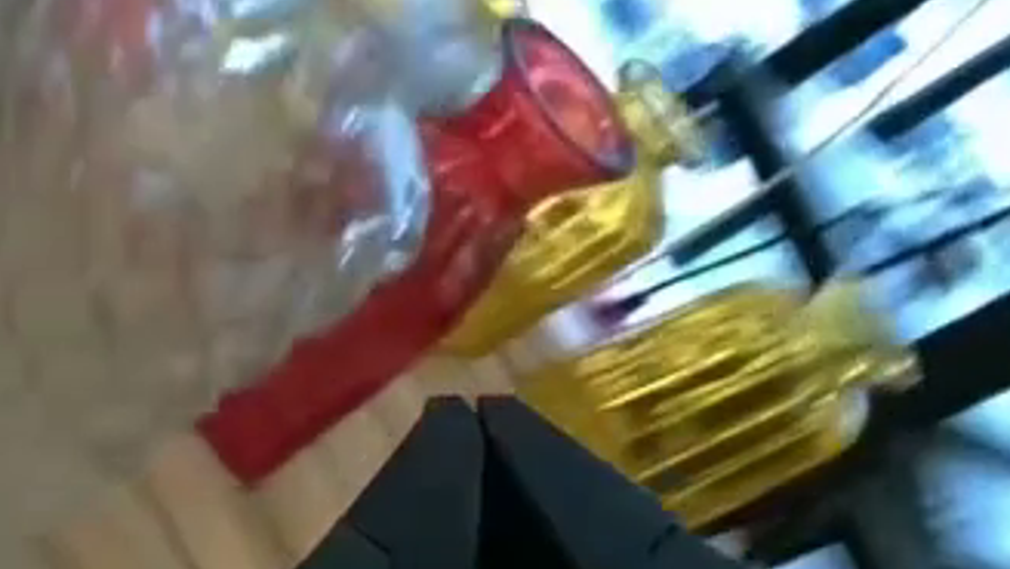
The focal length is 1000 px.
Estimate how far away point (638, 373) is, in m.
0.295
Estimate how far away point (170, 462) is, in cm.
21.5
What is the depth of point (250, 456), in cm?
21.3
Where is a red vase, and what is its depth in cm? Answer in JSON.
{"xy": [534, 143], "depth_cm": 18.3}
